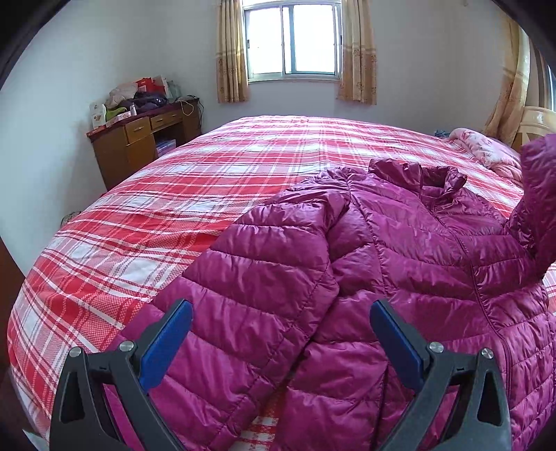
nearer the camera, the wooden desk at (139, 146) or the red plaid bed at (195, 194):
The red plaid bed.
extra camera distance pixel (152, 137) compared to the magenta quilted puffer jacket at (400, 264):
1277 millimeters.
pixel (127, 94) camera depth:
1239 millimeters.
